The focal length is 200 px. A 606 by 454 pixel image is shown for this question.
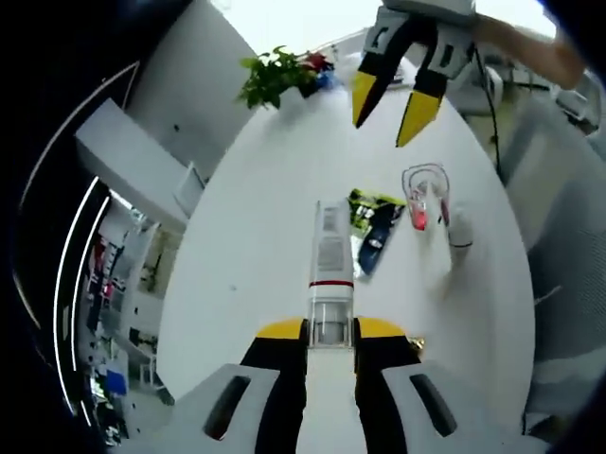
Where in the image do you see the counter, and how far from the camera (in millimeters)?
(256, 245), 484 millimeters

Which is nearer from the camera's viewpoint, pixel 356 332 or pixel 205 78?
pixel 356 332

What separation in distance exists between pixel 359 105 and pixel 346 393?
35.3 centimetres

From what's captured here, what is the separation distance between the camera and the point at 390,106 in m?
0.494

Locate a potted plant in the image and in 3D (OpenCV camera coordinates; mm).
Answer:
(274,70), at (-214, -711, 647)

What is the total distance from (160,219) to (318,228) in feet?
9.141

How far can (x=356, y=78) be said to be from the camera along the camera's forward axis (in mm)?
123

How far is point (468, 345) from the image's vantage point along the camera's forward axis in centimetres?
18.0

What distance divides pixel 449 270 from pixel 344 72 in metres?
0.721

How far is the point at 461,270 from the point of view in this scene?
0.233 metres

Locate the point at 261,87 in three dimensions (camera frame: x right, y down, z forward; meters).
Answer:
(-0.274, -0.649, 0.694)

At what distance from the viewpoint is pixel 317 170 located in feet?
1.641

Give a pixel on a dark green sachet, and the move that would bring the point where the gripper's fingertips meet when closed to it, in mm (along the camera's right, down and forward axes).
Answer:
[374,222], offset (92, -67, 218)

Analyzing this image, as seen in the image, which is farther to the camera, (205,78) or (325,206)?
(205,78)

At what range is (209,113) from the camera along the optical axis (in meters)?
1.965

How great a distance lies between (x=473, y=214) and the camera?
255 millimetres

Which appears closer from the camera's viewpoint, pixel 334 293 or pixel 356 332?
pixel 356 332

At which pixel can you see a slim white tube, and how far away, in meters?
[331,259], 0.136 meters

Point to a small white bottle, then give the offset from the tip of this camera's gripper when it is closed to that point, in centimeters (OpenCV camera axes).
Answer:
[458,231], offset (21.2, -5.2, 13.5)

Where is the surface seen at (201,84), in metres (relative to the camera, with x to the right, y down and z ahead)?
(-1.486, -1.805, 1.597)

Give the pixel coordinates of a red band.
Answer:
[424,197]

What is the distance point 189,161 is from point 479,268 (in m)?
3.524

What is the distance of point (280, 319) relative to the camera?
0.346 m
